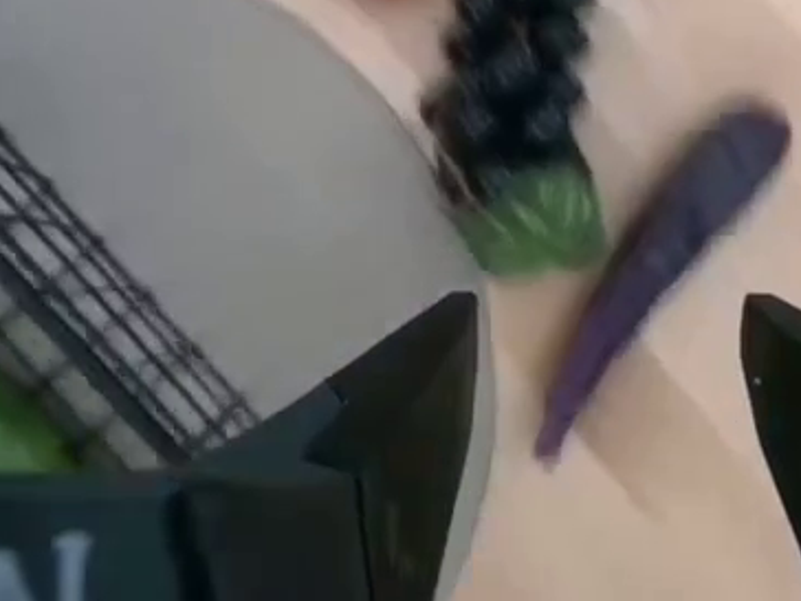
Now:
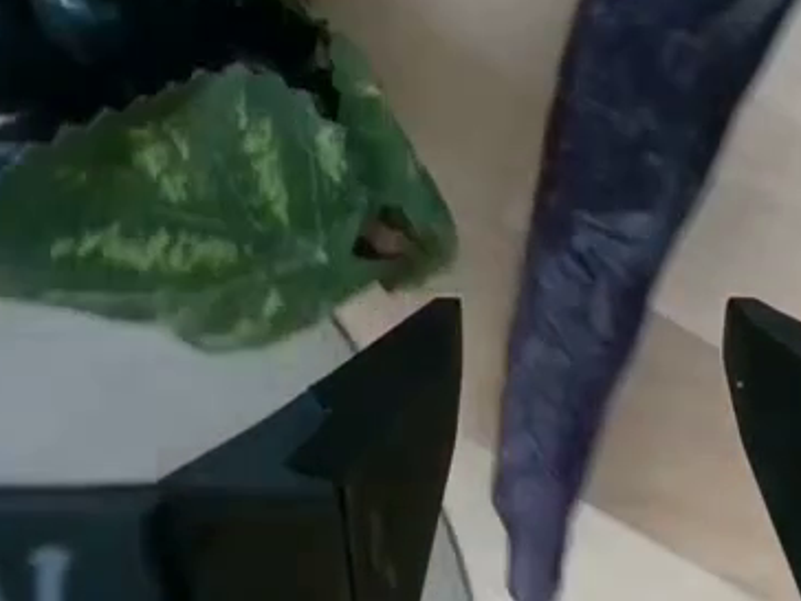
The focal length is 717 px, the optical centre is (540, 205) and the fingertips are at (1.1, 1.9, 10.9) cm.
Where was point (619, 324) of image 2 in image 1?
[637, 314]
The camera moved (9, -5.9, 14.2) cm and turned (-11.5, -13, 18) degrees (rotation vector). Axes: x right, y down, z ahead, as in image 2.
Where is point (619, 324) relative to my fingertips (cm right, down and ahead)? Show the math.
Same point in image 1: (637, 314)
Lens distortion: small
With the camera's turn undone = (637, 314) rotated by (11.5, 13, -18) degrees = (816, 109)
Parallax in y = 109 − 324 = -215 px
Pixels from centre = 109 − 205 = -96 px
Depth = (focal length × move down − pixels from centre × move ahead) ÷ parallax = (717 × (-5.9) − (-96) × 14.2) ÷ (-215) = (-4230.3 − (-1363.2)) ÷ (-215) = -2867.1 ÷ (-215) = 13.3 cm
Right of the camera = (x − centre x) × depth ÷ focal length = (619 − 540) × 13.3 ÷ 717 = 1.5 cm
Down from the camera = (y − centre y) × depth ÷ focal length = (324 − 205) × 13.3 ÷ 717 = 2.2 cm
Offset = (right, down, depth) − fingertips = (1.5, 2.2, 13.3) − (1.1, 1.9, 10.9) = (0.4, 0.3, 2.4) cm
Would the fingertips close on that exact spot? no
